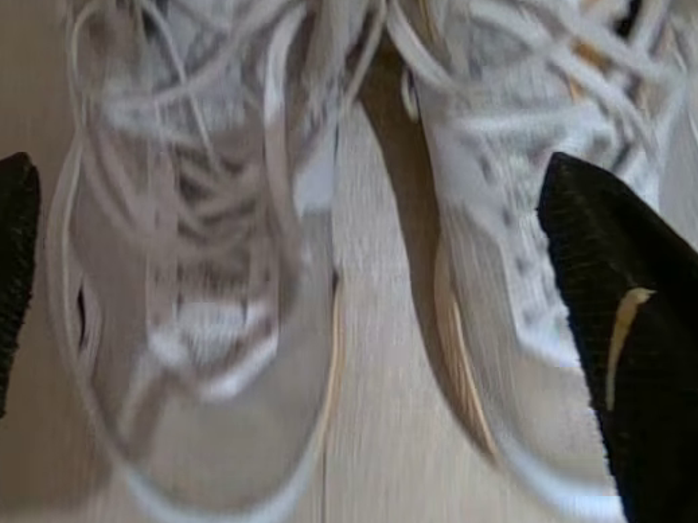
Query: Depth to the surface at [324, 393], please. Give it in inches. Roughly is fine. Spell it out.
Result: Fifteen inches
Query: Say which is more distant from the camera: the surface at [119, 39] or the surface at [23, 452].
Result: The surface at [23, 452]
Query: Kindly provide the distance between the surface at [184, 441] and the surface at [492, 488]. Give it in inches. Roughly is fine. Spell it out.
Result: Five inches
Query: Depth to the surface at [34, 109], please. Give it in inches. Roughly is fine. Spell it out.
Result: Fourteen inches
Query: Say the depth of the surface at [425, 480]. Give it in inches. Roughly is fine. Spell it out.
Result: Sixteen inches
